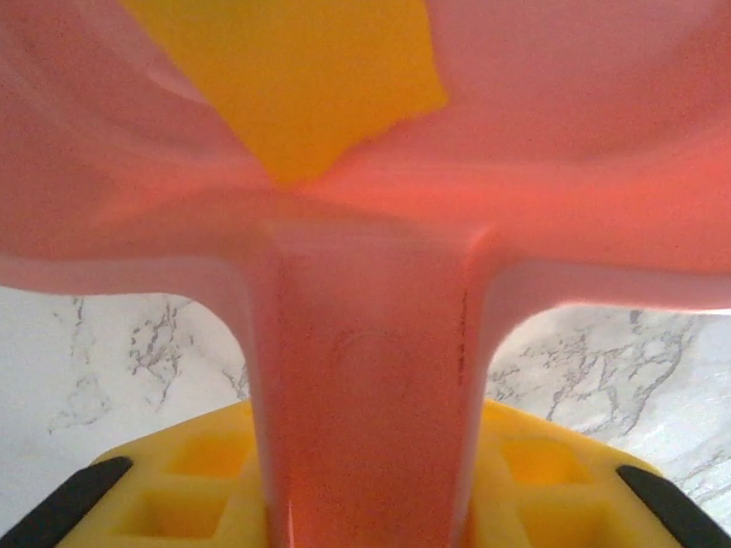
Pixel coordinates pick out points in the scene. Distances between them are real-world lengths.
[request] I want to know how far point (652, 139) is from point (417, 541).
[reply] 6.7 centimeters
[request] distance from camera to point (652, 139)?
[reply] 6.7 centimeters
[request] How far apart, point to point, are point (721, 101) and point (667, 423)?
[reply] 10.2 centimeters
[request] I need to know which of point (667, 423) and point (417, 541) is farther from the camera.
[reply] point (667, 423)
